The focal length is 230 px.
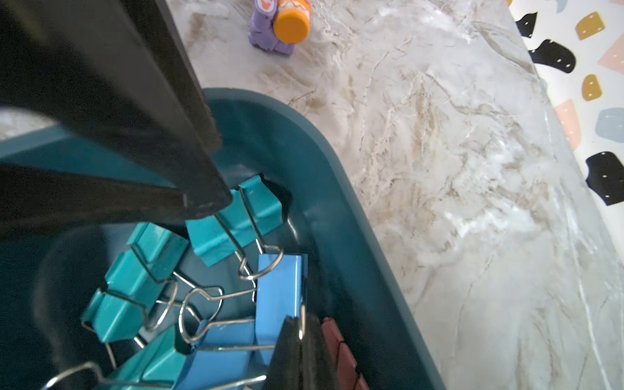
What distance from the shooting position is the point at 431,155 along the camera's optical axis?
8.39 inches

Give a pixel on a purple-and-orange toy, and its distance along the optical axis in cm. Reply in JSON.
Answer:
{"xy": [279, 19], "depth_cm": 15.1}

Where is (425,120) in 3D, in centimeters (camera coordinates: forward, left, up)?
(21.9, -10.3, 6.4)

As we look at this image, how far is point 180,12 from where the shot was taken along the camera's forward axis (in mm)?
165

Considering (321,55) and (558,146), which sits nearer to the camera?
(321,55)

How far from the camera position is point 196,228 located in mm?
125

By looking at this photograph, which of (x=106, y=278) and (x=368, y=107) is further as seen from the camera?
(x=368, y=107)

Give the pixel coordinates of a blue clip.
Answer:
(279, 287)

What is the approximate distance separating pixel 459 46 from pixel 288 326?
0.991 ft

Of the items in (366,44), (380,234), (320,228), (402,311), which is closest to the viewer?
(402,311)

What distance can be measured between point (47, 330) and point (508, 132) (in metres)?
0.38

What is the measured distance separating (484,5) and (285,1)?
27.2 cm

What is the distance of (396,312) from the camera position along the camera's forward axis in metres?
0.10

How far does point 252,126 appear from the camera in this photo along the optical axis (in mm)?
114

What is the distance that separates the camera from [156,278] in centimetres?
12.1

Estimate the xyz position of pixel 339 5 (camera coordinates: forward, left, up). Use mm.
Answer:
(213, -25, 160)

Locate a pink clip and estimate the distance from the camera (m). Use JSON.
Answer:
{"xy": [342, 357], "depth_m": 0.143}

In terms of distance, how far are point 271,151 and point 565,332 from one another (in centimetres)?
30.1

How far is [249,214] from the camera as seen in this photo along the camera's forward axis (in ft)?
0.43

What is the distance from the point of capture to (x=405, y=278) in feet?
0.60
